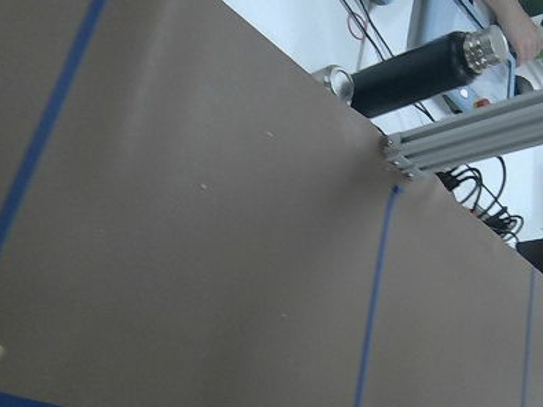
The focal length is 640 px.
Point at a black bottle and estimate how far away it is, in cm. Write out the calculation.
Location: (450, 61)
Edge pixels: (418, 47), (437, 93)
Size in pixels = sqrt((437 - 418)**2 + (93 - 47)**2) = 50 px
Real size ~ 5.7 cm
Depth = focal length * real size / size in pixels = 640 * 5.7 / 50 = 73.0 cm
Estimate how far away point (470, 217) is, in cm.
92.4
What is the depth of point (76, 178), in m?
0.47
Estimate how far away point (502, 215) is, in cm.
116.3
